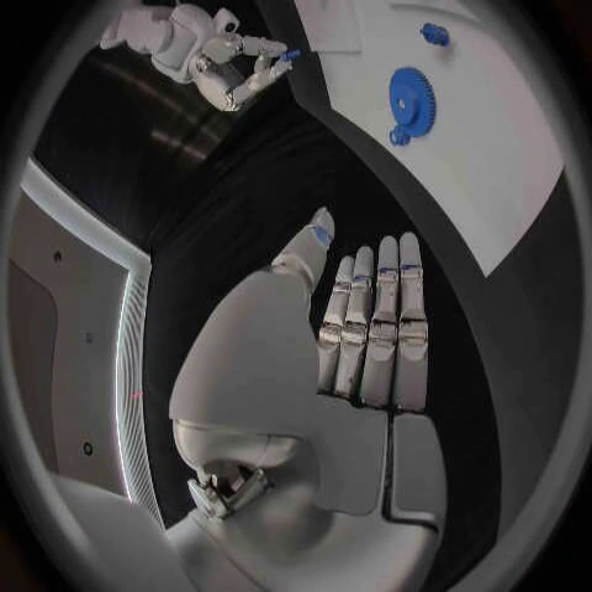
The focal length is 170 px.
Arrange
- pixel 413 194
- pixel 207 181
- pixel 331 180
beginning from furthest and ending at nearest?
pixel 207 181 → pixel 331 180 → pixel 413 194

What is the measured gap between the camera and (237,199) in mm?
961

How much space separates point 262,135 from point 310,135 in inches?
15.93

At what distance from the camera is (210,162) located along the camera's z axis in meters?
1.02

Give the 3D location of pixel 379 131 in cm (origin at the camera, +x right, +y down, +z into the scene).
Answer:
(12.2, -20.1, 18.9)

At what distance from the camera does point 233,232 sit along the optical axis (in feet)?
2.92

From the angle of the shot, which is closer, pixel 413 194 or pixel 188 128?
pixel 413 194

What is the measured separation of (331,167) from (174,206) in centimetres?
128.7

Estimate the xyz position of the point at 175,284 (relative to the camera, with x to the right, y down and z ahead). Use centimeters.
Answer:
(-86.5, -7.2, 100.0)

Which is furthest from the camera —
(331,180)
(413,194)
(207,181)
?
(207,181)

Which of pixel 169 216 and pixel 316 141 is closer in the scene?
pixel 316 141

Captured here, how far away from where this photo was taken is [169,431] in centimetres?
74.3

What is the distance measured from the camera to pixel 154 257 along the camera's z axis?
4.174 ft

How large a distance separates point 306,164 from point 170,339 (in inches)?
46.94

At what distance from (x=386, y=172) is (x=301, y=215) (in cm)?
56.1

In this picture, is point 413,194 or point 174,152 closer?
point 413,194

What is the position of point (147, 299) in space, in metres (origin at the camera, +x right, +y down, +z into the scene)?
(-1.356, 0.014, 1.149)

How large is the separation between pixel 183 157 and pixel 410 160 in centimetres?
141.1

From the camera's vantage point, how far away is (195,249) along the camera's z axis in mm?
997

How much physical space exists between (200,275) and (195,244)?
244 mm

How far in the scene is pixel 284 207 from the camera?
80.3 centimetres

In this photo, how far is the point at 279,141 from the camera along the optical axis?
0.98 metres

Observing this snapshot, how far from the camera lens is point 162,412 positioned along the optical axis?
792mm
